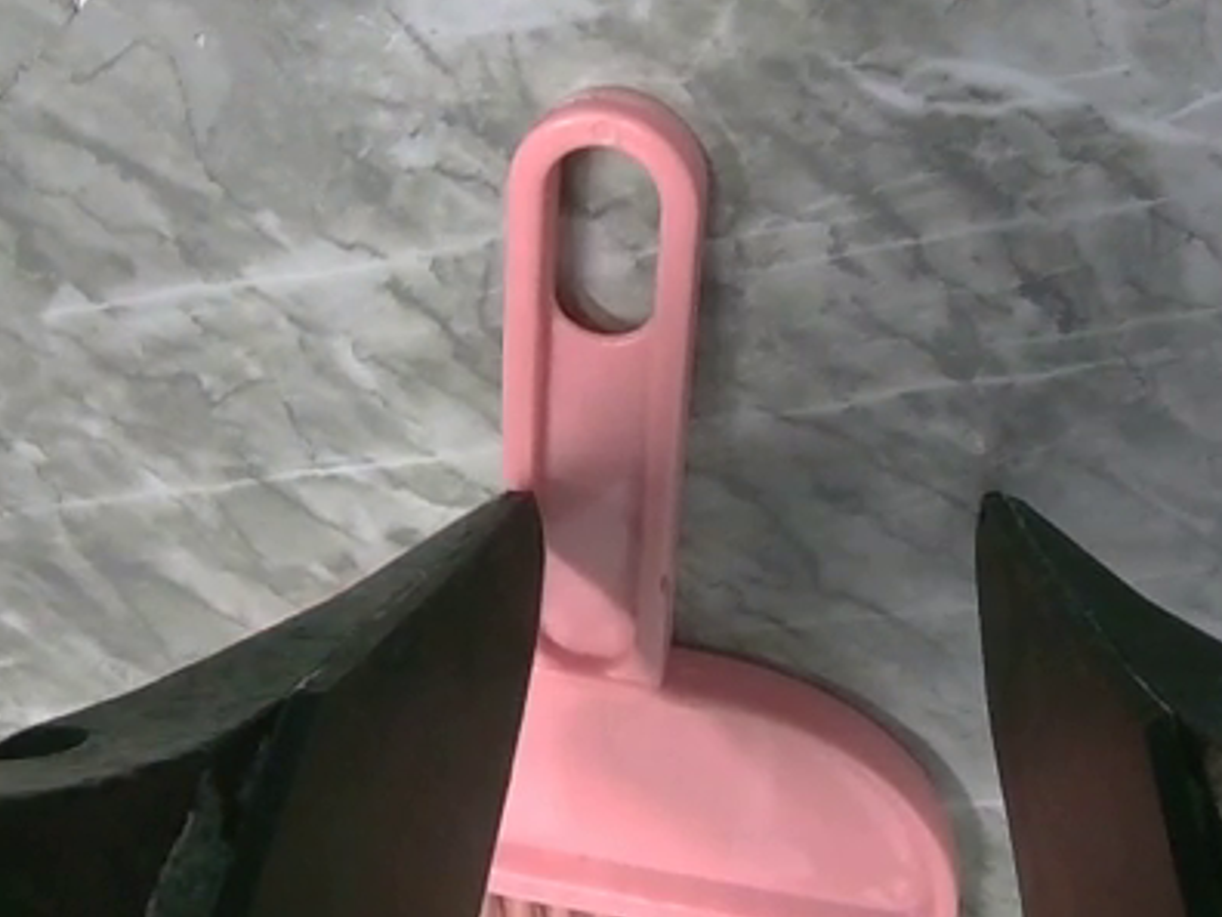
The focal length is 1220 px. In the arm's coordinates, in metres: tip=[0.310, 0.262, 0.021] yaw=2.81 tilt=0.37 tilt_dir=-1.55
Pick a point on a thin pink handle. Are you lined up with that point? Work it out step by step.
Thin pink handle: at (594, 402)
Where the gripper would land: (762, 492)
Error right in the image ≈ -0.020 m
Error up in the image ≈ 0.013 m
Image right, in the arm's axes = (cos(yaw), sin(yaw)) = (cos(2.81), sin(2.81)) = (-0.946, 0.326)
Image up, in the arm's axes = (-sin(yaw), cos(yaw)) = (-0.326, -0.946)
Move = error right · image right + error up · image up = -0.020 · (-0.946, 0.326) + 0.013 · (-0.326, -0.946) = (0.015, -0.019) m
New position = tip + move = (0.310, 0.262) + (0.015, -0.019) = (0.325, 0.243) m
Length of the move = √(0.015² + (-0.019)²) = 0.024 m
Lined up (within 0.02 m)? 0.024 ≥ 0.02, so no
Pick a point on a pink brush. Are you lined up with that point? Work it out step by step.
Pink brush: at (723, 890)
Where the gripper would land: (762, 492)
Error right in the image ≈ -0.007 m
Error up in the image ≈ -0.077 m
Image right, in the arm's axes = (cos(yaw), sin(yaw)) = (cos(2.81), sin(2.81)) = (-0.946, 0.326)
Image up, in the arm's axes = (-sin(yaw), cos(yaw)) = (-0.326, -0.946)
Move = error right · image right + error up · image up = -0.007 · (-0.946, 0.326) + (-0.077) · (-0.326, -0.946) = (0.032, 0.071) m
New position = tip + move = (0.310, 0.262) + (0.032, 0.071) = (0.342, 0.333) m
Length of the move = √(0.032² + 0.071²) = 0.078 m
Lined up (within 0.02 m)? 0.078 ≥ 0.02, so no
